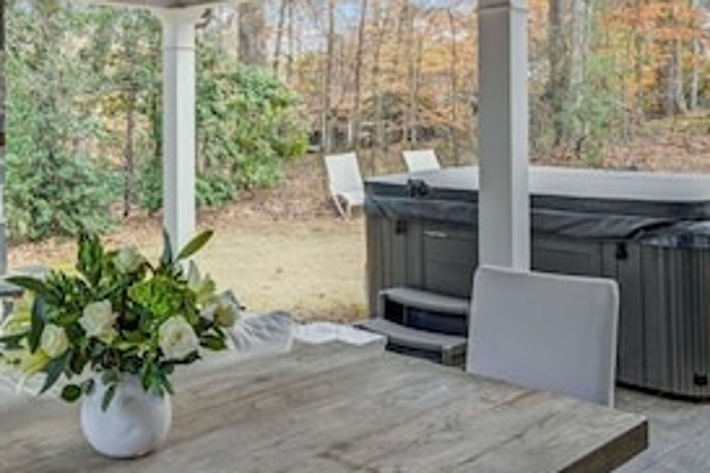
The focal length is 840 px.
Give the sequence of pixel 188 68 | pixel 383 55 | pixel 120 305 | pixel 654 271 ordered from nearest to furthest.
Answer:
pixel 120 305
pixel 654 271
pixel 188 68
pixel 383 55

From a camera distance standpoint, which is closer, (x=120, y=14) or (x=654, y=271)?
(x=654, y=271)

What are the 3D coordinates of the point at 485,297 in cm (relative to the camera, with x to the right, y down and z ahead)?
(43, 20, 320)

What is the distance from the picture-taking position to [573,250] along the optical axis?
17.4 feet

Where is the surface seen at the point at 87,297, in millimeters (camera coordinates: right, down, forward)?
(-550, 130, 1691)

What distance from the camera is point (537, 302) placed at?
10.1 ft

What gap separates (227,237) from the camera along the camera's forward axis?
979 cm

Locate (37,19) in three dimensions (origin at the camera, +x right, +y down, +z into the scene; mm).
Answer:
(-3394, -2325, 8442)

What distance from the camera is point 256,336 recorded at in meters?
2.87

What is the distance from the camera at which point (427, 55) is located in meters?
10.7

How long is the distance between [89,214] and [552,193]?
5.30 m

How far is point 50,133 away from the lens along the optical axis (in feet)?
27.9

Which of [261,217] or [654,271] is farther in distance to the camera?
[261,217]

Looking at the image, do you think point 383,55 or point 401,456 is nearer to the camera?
point 401,456

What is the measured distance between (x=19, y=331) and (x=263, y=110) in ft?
28.8

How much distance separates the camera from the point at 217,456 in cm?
182

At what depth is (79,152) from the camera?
882 cm

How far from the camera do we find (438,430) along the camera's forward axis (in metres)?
2.07

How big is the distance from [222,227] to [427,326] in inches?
198

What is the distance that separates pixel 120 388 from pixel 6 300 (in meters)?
4.22

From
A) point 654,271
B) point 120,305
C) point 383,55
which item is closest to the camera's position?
point 120,305

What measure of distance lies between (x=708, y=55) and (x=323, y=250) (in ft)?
14.4

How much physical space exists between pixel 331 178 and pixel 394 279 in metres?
3.41
